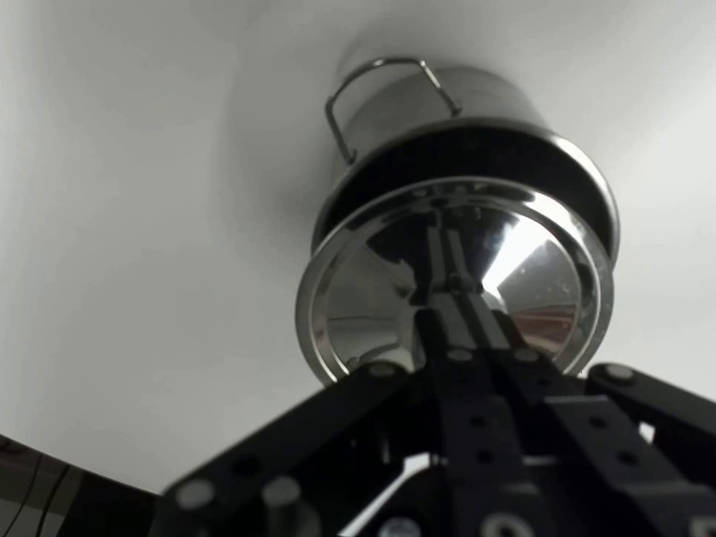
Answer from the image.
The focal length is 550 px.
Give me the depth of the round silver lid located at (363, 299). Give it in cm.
18.6 cm
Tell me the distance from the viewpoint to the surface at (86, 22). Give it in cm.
20.7 cm
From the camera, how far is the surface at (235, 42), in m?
0.210 m
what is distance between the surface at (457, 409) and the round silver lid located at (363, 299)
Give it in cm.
8.9 cm
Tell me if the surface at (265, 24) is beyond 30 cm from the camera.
no
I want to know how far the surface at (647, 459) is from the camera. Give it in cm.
9.0 cm
